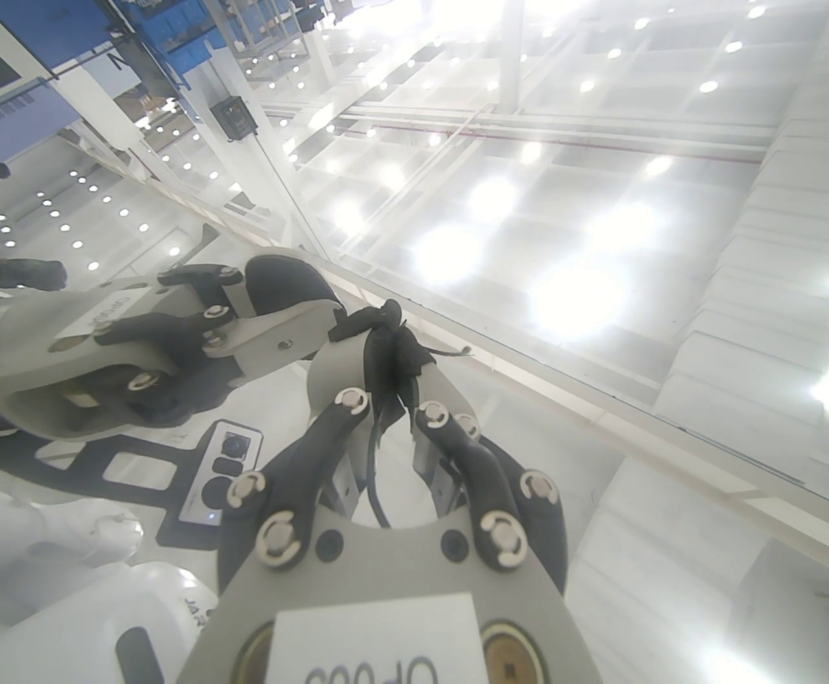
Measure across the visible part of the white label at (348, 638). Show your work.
True size ≈ 3.7 cm
Edge pixels: (273, 638), (480, 638)
Apparent size = 480 − 273 = 207 px
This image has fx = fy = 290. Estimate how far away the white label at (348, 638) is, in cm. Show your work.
Depth = focal length × true size / apparent size = 290 × 3.7 / 207 = 5.2 cm
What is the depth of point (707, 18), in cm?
370.9
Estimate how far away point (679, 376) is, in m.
1.844
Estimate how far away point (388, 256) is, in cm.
345.4
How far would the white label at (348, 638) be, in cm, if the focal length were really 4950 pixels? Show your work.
Depth = focal length × true size / apparent size = 4950 × 3.7 / 207 = 88.5 cm
